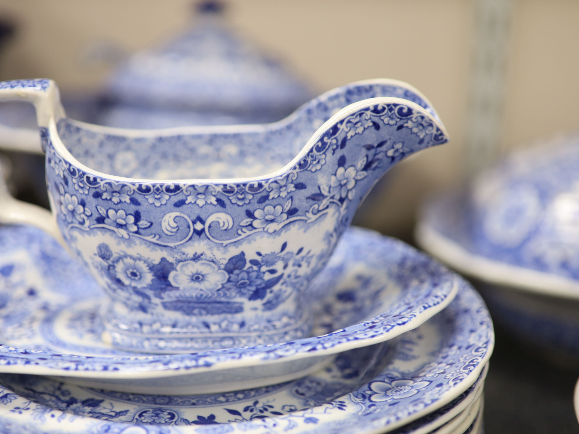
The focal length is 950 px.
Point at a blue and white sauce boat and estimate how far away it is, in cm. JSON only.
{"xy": [205, 207], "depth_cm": 33.9}
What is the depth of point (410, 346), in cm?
36.3
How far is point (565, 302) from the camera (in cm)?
43.3
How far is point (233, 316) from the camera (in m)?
0.366
